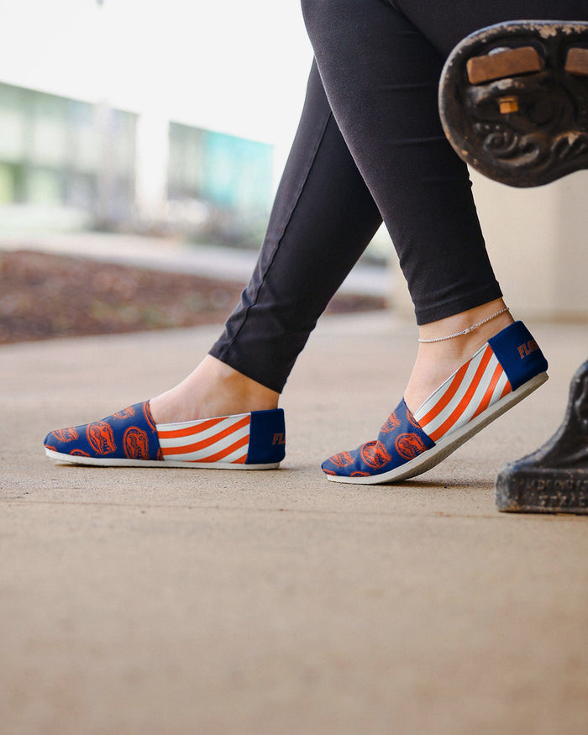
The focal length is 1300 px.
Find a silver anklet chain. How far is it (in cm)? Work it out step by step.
Location: (468, 328)
Opposite edges: (419, 341), (507, 310)
Size in the image = sqrt((507 - 419)^2 + (341 - 310)^2) = 93 px
Physical size ≈ 9.2 cm
Depth = focal length * physical size / size in the image = 1300 * 9.2 / 93 = 128.6 cm
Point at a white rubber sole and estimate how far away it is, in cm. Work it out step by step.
Location: (149, 463)
Opposite edges: (46, 454), (276, 468)
Size in the image = sqrt((276 - 46)^2 + (468 - 454)^2) = 230 px
Physical size ≈ 25.8 cm
Depth = focal length * physical size / size in the image = 1300 * 25.8 / 230 = 145.8 cm
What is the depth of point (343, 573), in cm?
102.7
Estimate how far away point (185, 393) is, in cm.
146.1
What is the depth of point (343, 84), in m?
1.279
